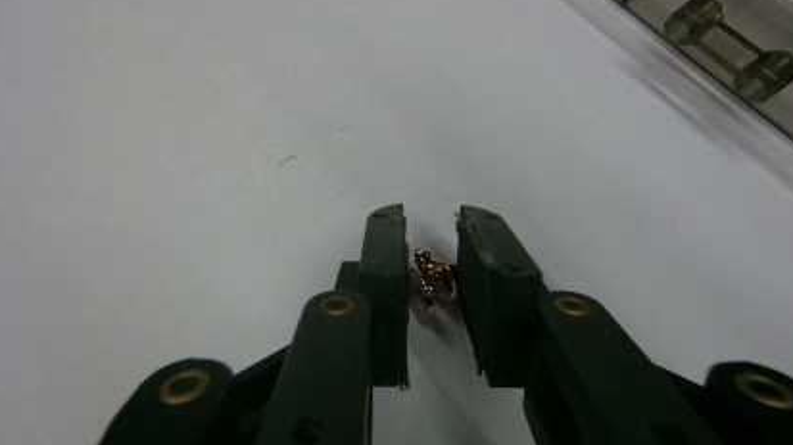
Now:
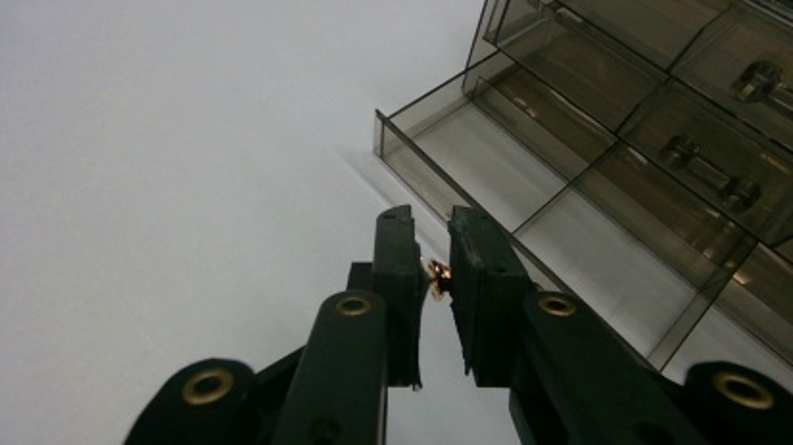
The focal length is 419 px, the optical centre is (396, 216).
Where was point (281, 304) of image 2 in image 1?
[367, 45]
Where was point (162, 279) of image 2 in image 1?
[232, 20]
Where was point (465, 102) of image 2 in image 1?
out of view
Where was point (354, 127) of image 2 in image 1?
out of view
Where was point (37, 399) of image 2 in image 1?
[115, 129]
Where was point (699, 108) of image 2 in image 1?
out of view
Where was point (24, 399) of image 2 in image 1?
[102, 128]
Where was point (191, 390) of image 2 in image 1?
on the gripper
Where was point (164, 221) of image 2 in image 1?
out of view
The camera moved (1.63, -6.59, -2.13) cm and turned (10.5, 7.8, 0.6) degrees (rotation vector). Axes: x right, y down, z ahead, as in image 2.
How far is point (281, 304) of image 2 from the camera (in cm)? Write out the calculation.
Same point in image 1: (367, 45)
Lens distortion: small
Corrected for the turn = (367, 45) rotated by (-10.5, -7.8, -0.6) degrees = (311, 128)
Parallax in y = 128 - 304 = -176 px
Pixels from centre = 128 - 216 = -88 px
Depth = (focal length * move down - pixels from centre * move ahead) / parallax = (419 * (-6.59) - (-88) * (-2.13)) / (-176) = (-2761.21 - 187.44) / (-176) = -2948.65 / (-176) = 16.8 cm
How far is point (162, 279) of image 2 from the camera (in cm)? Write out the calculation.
Same point in image 1: (232, 20)
Lens distortion: small
Corrected for the turn = (232, 20) rotated by (-10.5, -7.8, -0.6) degrees = (174, 100)
Parallax in y = 100 - 279 = -179 px
Pixels from centre = 100 - 216 = -116 px
Depth = (focal length * move down - pixels from centre * move ahead) / parallax = (419 * (-6.59) - (-116) * (-2.13)) / (-179) = (-2761.21 - 247.08) / (-179) = -3008.29 / (-179) = 16.8 cm
